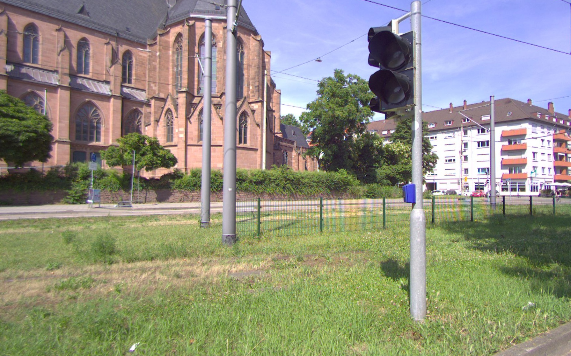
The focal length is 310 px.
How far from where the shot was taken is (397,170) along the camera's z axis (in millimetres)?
47461

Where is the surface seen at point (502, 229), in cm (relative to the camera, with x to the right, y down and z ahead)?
(719, 165, 1023)

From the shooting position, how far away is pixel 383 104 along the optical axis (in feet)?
10.9

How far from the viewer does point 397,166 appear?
154 feet

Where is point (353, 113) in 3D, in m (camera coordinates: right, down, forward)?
(8.78, -8.08, 40.48)

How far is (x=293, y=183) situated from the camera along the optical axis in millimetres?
33793

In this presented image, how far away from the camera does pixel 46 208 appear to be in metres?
20.3

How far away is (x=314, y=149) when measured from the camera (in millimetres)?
43475

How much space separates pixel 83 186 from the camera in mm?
24475

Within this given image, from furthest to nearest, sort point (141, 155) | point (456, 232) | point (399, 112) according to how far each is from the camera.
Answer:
point (141, 155), point (456, 232), point (399, 112)

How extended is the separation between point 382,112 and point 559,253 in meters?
6.25

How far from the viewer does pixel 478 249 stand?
7.01 m

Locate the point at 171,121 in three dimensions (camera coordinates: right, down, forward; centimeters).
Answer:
(-1313, -628, 3647)

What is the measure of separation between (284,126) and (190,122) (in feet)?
118

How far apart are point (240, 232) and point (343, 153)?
3462 centimetres

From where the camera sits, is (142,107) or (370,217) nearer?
(370,217)

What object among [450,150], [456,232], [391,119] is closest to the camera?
[391,119]

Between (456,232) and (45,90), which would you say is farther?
(45,90)

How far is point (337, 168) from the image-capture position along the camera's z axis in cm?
3837

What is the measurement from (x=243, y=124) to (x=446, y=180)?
186 feet

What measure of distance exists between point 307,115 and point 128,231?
111 feet

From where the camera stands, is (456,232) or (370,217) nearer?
(456,232)

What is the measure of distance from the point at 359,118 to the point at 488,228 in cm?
3038
